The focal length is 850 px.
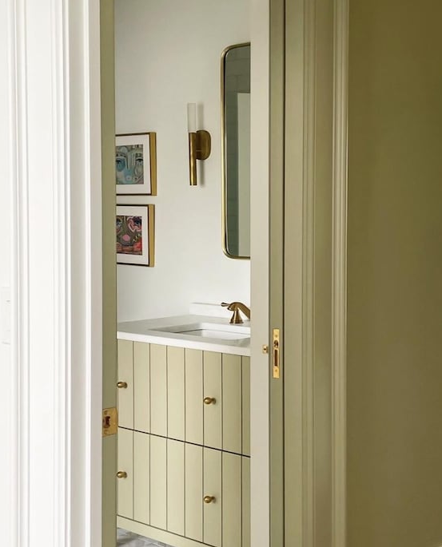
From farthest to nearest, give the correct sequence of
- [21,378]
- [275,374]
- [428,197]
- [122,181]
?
[122,181] > [428,197] > [275,374] > [21,378]

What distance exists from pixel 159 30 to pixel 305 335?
2144mm

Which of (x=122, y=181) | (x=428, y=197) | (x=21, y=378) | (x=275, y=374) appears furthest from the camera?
(x=122, y=181)

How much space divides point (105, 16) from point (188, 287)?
2342 mm

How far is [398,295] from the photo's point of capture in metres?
2.94

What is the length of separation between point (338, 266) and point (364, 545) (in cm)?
96

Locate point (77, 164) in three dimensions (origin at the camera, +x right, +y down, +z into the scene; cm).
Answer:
(-29, -22, 171)

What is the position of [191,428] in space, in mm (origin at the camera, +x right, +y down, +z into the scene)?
(-114, 596, 3259)

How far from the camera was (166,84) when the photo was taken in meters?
4.09

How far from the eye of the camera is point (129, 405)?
3.49m

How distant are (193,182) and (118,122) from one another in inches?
26.2

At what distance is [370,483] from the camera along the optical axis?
2.84 m

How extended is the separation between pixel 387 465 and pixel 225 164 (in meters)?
1.54

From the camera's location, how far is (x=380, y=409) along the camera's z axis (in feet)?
9.45

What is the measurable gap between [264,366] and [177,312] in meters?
1.52

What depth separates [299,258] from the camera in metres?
2.53

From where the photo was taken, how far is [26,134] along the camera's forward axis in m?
1.75

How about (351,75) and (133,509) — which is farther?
(133,509)

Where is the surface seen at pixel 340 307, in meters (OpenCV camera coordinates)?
(0.37, 0.11, 2.64)

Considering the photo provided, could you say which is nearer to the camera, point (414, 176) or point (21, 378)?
point (21, 378)

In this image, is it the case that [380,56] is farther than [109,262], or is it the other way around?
[380,56]

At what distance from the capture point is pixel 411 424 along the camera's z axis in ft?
9.99

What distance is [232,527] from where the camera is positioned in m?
3.14
